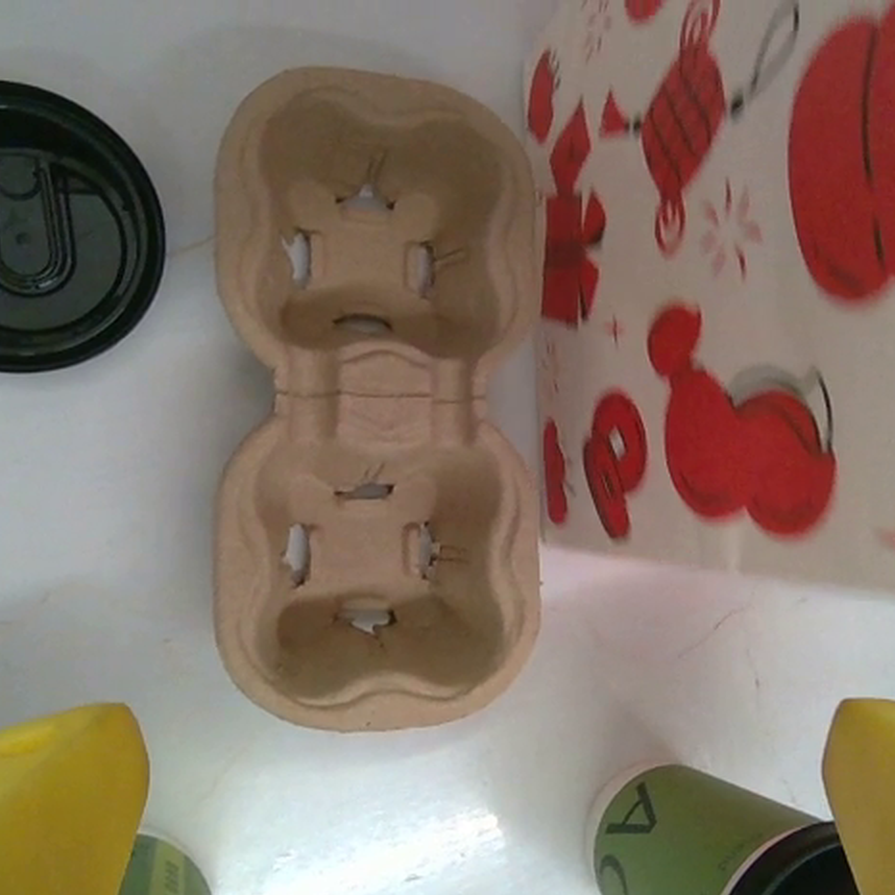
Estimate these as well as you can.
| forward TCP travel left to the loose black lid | 188 mm |
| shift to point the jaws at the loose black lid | 156 mm to the left, then 36 mm up |
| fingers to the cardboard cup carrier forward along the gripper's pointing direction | 160 mm |
